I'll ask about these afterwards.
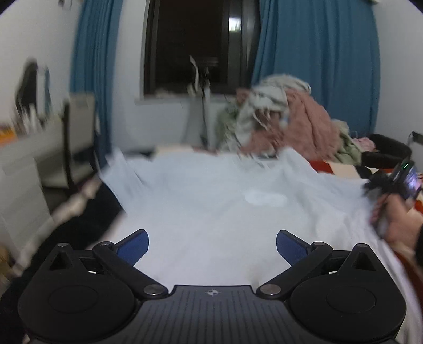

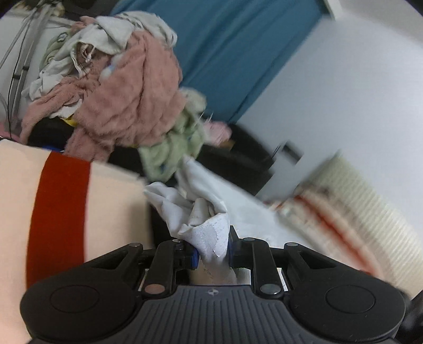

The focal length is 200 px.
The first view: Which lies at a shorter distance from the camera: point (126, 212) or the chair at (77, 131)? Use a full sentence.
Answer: Out of point (126, 212) and the chair at (77, 131), closest to the camera is point (126, 212).
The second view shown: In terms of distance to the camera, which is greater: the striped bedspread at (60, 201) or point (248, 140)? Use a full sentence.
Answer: Between the striped bedspread at (60, 201) and point (248, 140), the object deeper in the scene is point (248, 140).
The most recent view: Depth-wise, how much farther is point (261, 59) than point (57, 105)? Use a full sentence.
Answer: The range offset of point (261, 59) beyond point (57, 105) is 0.897 m.
